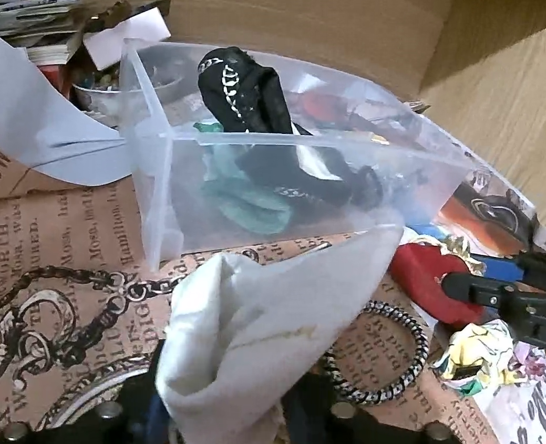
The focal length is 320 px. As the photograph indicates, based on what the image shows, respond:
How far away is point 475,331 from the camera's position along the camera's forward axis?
14.5cm

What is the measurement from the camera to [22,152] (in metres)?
0.169

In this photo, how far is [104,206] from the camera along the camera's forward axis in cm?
17.9

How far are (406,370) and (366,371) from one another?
2.1 cm

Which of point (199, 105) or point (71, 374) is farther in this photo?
point (199, 105)

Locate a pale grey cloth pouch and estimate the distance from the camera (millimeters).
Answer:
(258,332), 88 millimeters

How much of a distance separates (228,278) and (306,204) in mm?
85

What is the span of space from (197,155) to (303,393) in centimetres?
9.0

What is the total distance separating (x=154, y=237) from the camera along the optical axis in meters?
0.144

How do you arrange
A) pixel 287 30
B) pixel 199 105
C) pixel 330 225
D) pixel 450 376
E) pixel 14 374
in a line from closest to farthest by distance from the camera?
1. pixel 14 374
2. pixel 450 376
3. pixel 330 225
4. pixel 199 105
5. pixel 287 30

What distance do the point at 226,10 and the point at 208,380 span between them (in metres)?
0.370

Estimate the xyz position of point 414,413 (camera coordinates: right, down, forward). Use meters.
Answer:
(0.073, 0.089, 0.127)

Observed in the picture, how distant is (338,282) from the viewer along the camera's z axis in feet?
0.315

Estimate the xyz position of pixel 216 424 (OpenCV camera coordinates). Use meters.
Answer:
(-0.015, 0.060, 0.081)

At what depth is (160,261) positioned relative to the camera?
15.7 centimetres

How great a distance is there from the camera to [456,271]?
19.4 centimetres

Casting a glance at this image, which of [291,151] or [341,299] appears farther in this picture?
[291,151]

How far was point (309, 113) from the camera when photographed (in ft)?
1.143
